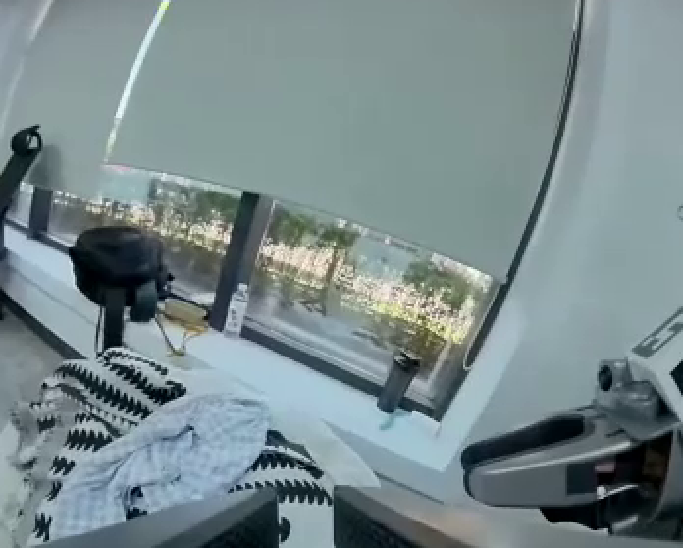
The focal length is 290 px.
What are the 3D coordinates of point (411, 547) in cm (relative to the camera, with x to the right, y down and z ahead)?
(2.0, 6.8, 5.5)

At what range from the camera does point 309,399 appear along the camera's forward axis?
0.835 meters

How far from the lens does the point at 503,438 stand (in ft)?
0.633

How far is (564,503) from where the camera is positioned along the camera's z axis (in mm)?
114

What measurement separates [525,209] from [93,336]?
161.0 centimetres

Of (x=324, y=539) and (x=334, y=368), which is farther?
(x=334, y=368)

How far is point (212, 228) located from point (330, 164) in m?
0.570

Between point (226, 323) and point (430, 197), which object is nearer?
point (430, 197)

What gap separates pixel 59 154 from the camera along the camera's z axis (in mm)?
1252

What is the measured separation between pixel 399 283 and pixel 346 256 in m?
0.214

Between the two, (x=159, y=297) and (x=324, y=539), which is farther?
(x=159, y=297)

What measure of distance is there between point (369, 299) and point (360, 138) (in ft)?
1.770

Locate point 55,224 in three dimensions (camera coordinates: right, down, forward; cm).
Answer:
(-182.8, -43.5, 147.7)

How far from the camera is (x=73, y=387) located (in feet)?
1.390

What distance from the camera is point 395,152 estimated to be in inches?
35.83

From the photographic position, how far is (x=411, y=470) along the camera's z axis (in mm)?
704

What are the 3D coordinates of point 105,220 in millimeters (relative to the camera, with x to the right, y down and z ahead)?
(-1217, -341, 1310)

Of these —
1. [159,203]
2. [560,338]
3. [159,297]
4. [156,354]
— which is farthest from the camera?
[159,203]

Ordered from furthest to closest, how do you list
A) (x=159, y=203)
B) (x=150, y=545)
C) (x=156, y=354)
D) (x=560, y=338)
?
(x=159, y=203), (x=156, y=354), (x=560, y=338), (x=150, y=545)

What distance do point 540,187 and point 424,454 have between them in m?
0.861

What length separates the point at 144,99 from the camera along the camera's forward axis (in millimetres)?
1118

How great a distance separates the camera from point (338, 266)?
3.621ft

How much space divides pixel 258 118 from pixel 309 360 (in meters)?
0.885
